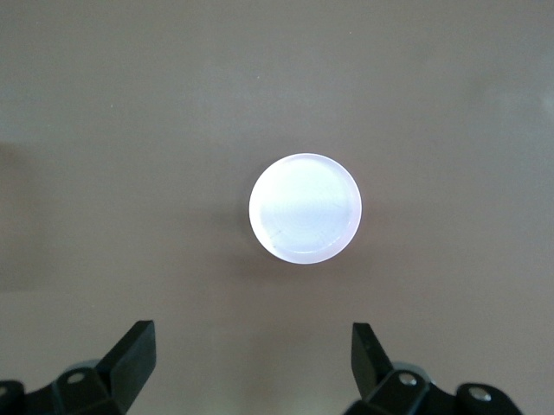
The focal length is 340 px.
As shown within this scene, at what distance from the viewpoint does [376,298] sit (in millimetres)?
597

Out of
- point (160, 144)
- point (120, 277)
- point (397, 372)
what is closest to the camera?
point (397, 372)

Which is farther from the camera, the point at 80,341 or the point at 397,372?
the point at 80,341

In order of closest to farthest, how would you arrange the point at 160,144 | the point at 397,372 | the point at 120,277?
the point at 397,372 → the point at 160,144 → the point at 120,277

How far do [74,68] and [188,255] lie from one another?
1.154 feet

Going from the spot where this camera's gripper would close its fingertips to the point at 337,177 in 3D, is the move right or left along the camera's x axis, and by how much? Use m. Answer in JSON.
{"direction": "right", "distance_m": 0.106}

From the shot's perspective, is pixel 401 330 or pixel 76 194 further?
pixel 401 330

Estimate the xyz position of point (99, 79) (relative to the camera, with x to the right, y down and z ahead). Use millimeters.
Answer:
(-288, -208, 531)

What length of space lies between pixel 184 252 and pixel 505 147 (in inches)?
22.46

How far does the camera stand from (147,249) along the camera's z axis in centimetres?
57.9

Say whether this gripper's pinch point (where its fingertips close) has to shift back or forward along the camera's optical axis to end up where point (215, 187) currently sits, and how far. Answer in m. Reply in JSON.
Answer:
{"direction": "forward", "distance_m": 0.398}

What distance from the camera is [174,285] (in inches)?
23.24

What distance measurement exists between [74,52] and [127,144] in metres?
0.16

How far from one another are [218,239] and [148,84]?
10.88 inches

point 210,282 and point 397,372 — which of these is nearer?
point 397,372

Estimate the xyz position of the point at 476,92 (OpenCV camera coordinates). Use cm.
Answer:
(32.1, -18.9, 53.9)

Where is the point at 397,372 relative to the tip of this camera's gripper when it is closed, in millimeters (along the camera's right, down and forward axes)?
(50, -6, -54)

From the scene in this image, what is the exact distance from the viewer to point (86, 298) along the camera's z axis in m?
0.59

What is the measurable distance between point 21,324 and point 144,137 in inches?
16.26

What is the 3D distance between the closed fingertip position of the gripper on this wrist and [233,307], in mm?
455

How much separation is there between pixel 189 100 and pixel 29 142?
27.4 centimetres

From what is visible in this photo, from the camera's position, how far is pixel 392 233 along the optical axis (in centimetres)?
57.7

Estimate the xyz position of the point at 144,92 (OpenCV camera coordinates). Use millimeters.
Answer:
(-217, -187, 535)

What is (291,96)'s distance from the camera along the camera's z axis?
0.54m

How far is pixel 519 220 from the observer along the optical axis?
57.5cm

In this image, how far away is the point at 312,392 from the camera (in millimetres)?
626

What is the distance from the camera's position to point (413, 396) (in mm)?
97
